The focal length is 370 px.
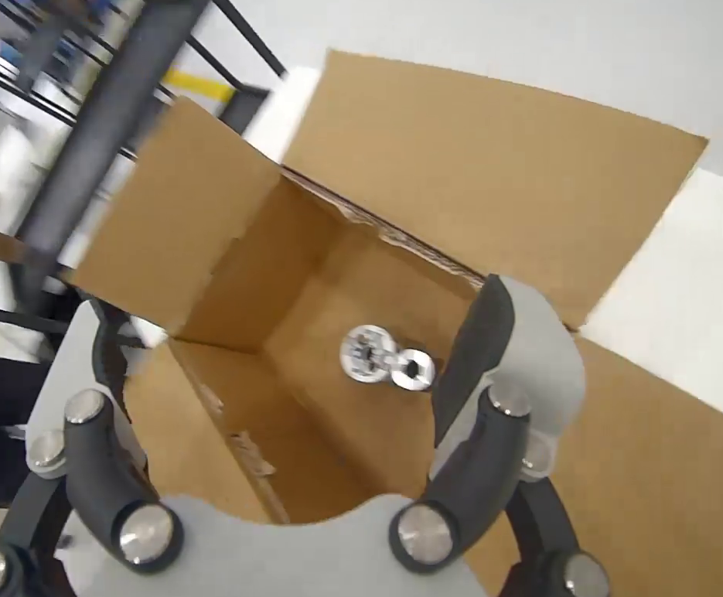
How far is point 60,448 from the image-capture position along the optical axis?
7.0cm

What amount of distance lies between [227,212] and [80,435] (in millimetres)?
351

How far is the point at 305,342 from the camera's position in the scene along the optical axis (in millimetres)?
490

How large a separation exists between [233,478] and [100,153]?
70.6 centimetres

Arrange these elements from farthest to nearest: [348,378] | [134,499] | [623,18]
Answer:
[623,18] > [348,378] > [134,499]

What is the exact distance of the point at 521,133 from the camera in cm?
24.9

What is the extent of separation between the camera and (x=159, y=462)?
34.2 centimetres

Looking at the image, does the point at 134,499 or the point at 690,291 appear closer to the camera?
the point at 134,499

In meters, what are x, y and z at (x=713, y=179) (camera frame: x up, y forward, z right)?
(0.104, 0.347, 0.314)

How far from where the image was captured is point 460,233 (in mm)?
264

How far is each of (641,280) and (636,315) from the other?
0.03 metres

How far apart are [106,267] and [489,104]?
14.82 inches

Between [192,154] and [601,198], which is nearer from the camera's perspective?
[601,198]

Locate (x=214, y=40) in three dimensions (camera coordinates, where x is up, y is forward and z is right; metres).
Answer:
(1.550, 1.994, -0.881)

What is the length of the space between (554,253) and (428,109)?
0.15m

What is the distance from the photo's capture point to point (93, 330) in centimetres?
9.3

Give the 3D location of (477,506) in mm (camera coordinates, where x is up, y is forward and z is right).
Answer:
(-34, 68, 19)

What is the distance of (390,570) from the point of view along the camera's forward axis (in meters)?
0.06

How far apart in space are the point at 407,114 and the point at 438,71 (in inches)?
1.57

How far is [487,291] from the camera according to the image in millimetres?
105

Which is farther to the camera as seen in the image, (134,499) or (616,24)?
(616,24)

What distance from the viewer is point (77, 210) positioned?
2.107ft

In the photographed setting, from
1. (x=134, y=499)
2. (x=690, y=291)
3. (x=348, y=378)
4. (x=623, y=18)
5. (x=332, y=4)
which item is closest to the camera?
(x=134, y=499)
